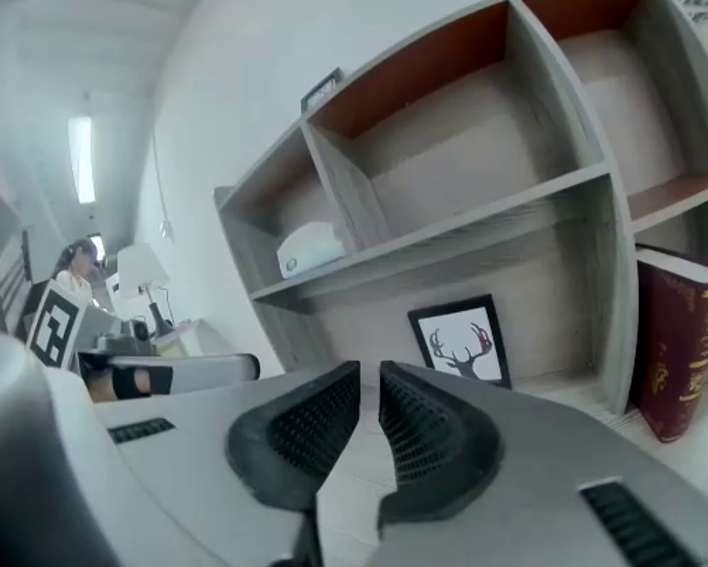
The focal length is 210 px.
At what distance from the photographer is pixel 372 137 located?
328 millimetres

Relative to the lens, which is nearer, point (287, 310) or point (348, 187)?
point (348, 187)

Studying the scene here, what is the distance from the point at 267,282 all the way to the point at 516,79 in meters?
0.629

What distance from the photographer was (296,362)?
52.1 centimetres

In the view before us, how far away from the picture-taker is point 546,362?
303 millimetres

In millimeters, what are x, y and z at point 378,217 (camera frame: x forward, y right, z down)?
(349, 40, -113)

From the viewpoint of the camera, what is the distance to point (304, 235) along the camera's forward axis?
0.366 metres

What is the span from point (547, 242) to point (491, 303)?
134mm

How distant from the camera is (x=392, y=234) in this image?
1.229 feet

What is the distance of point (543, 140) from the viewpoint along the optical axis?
196 millimetres

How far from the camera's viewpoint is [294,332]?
21.36 inches

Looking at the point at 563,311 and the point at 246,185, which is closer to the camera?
the point at 563,311

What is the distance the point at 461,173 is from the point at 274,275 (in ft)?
1.534

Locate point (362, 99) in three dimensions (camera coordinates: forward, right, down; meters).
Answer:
(0.234, 0.007, -0.255)

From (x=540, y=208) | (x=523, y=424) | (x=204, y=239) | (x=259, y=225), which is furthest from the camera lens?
(x=204, y=239)

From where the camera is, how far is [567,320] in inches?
10.40

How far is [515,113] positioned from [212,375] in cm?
45.9

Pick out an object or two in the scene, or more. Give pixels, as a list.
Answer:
- red book [680, 344]
